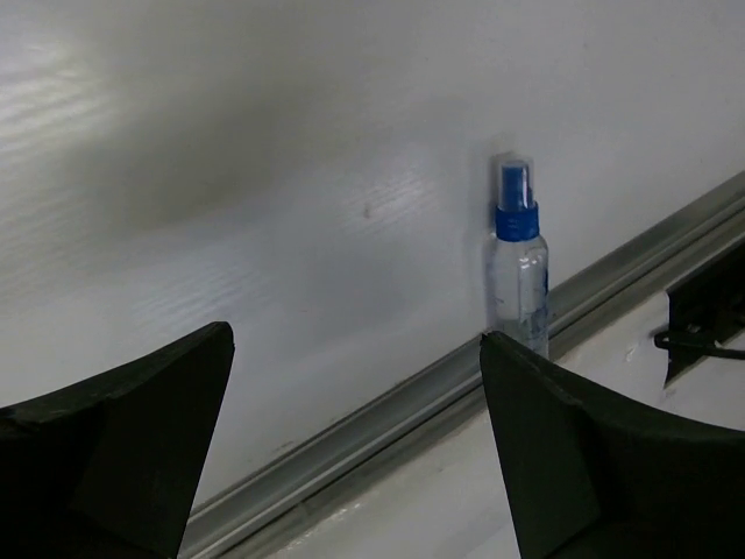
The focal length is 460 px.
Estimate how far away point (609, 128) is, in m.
0.27
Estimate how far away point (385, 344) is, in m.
0.26
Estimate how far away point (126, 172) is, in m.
0.17
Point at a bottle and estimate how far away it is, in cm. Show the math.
Position in the image: (518, 267)
Edges: (490, 258), (547, 258)
Size in the image = 547 − 490 = 57 px
Physical size ≈ 3.0 cm
Depth = focal length × physical size / size in the image = 460 × 3.0 / 57 = 24.2 cm
